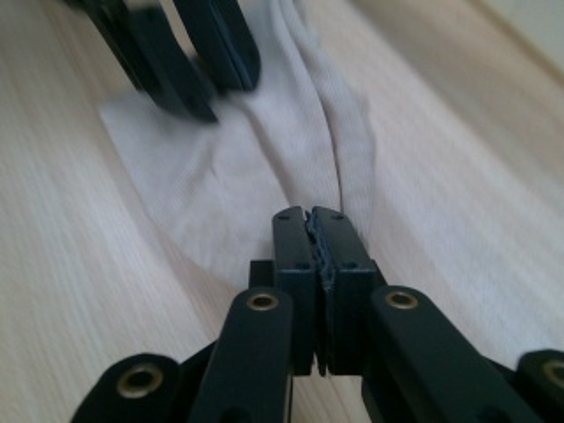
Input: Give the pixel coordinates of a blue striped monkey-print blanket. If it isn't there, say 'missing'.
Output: missing
Input: Where in the image can you see the sock? If it isn't there, say 'missing'.
Output: (254, 166)
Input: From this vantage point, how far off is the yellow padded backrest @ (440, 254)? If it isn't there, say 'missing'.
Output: missing
Input: what is distance of the spot at pixel (37, 277) to the camera
Output: ~133 millimeters
